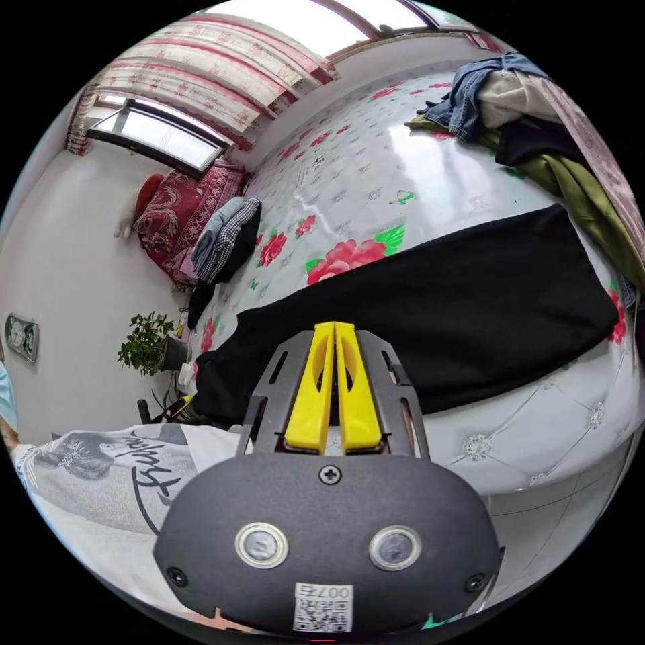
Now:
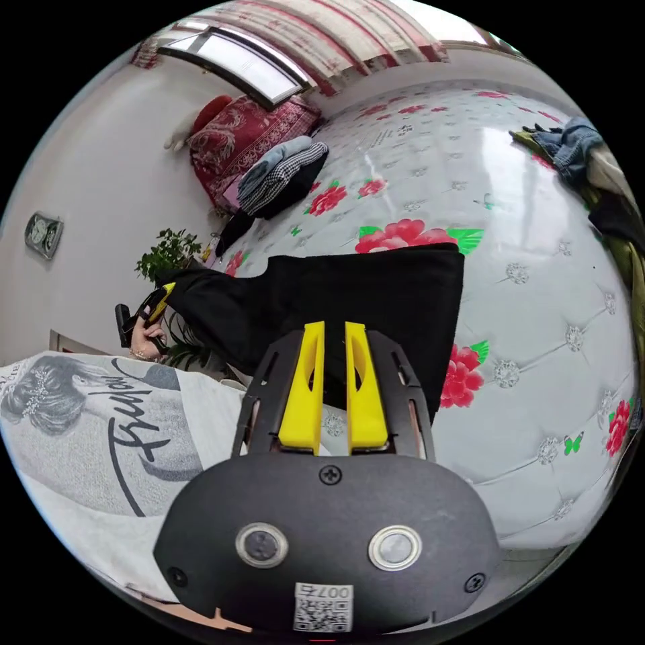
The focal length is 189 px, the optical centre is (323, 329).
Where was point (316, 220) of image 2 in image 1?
[268, 269]
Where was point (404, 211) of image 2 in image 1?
[336, 236]
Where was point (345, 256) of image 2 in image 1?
[301, 291]
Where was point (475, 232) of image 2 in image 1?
[397, 229]
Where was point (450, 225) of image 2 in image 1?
[376, 232]
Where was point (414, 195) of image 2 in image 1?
[340, 219]
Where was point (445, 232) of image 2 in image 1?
[374, 241]
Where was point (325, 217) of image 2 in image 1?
[275, 264]
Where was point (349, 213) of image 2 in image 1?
[293, 255]
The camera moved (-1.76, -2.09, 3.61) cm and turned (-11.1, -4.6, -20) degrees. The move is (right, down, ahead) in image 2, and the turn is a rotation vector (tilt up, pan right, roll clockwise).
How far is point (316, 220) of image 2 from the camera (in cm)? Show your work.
In image 1: (268, 269)
Lens distortion: too large to triangulate
Estimated depth ≈ 49.6 cm
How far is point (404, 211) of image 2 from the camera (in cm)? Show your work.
In image 1: (336, 236)
Lens distortion: too large to triangulate
Estimated depth ≈ 31.5 cm
